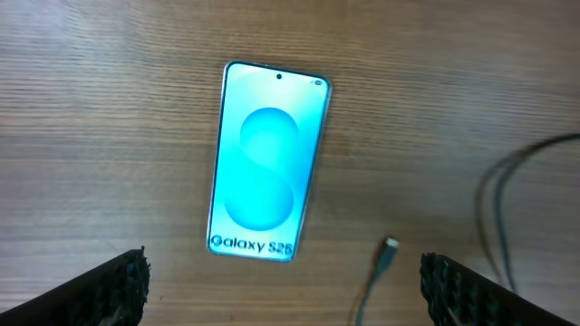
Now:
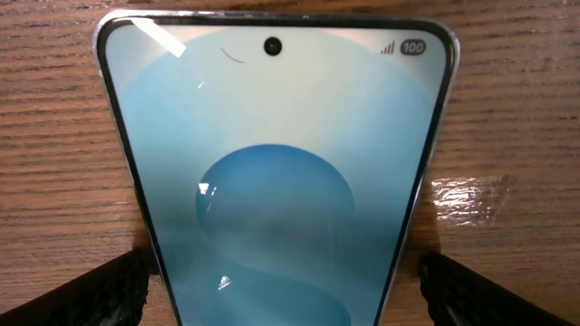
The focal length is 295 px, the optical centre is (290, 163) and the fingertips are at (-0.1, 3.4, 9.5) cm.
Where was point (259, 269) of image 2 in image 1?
[256, 162]
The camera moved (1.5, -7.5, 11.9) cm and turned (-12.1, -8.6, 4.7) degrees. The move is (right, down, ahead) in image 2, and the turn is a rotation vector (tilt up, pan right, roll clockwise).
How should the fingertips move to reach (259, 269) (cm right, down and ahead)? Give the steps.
In image 1: (256, 162)
Lens distortion: small
With the camera's turn undone = (256, 162) rotated by (12.1, 8.6, -4.7) degrees = (298, 100)
Shift in y = 100 - 269 = -169 px
Pixels from centre = 100 - 163 = -63 px
Depth = (focal length * move down - pixels from centre * move ahead) / shift = (295 * (-7.5) - (-63) * 11.9) / (-169) = (-2212.5 - (-749.7)) / (-169) = -1462.8 / (-169) = 8.7 cm
Right of the camera = (x - centre x) * depth / focal length = (259 - 290) * 8.7 / 295 = -0.9 cm
Down from the camera = (y - centre y) * depth / focal length = (269 - 163) * 8.7 / 295 = 3.1 cm
Offset = (right, down, depth) - fingertips = (-0.9, 3.1, 8.7) - (-0.1, 3.4, 9.5) = (-0.8, -0.3, -0.8) cm
Is that point where the fingertips would close? yes
